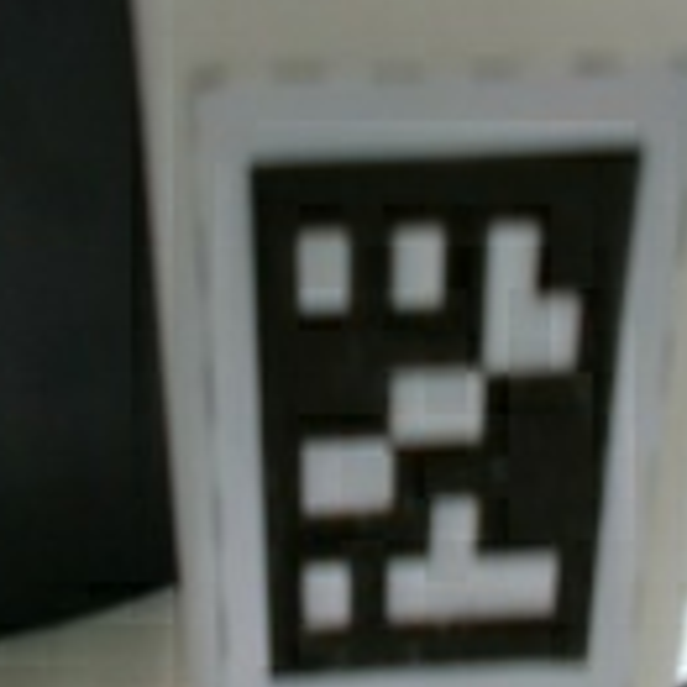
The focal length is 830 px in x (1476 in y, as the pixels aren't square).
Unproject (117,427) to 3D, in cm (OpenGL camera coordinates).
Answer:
(-5.8, -1.2, -21.4)

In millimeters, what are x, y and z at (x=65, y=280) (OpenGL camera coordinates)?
(-68, 9, -203)

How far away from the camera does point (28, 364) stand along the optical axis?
208 mm

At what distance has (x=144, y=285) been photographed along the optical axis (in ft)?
0.673

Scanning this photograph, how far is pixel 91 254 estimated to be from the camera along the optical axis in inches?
7.93

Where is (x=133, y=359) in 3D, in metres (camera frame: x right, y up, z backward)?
(-0.053, -0.002, -0.210)

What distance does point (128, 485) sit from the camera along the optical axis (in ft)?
0.718

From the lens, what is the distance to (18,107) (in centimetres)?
19.1

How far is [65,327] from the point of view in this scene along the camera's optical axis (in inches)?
8.11

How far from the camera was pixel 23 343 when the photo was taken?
20.6cm

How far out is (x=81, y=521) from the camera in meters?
0.220

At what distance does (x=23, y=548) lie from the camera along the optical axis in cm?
22.1

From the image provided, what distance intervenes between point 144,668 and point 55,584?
0.100ft
